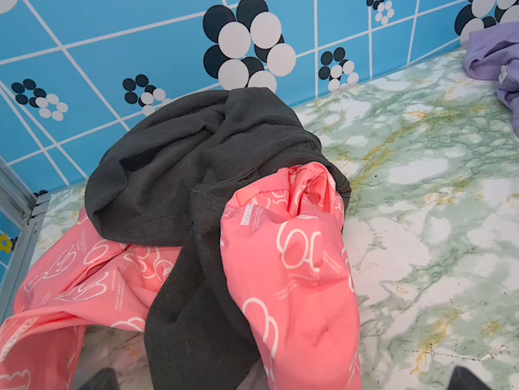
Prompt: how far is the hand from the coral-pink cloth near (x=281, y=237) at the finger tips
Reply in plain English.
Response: Straight-line range from the fingertips to the coral-pink cloth near (x=281, y=237): 11.4 cm.

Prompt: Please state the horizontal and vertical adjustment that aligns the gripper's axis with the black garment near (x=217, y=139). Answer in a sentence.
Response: To line the gripper up with the black garment near (x=217, y=139) in its own frame, it should move 6.5 cm to the left and 3.2 cm down.

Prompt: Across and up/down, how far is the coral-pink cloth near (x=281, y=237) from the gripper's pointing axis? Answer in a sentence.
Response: The alignment correction needed for the coral-pink cloth near (x=281, y=237) in the gripper's frame is 0.3 cm to the right and 2.7 cm down.

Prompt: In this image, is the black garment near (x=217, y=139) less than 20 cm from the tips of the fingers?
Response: No

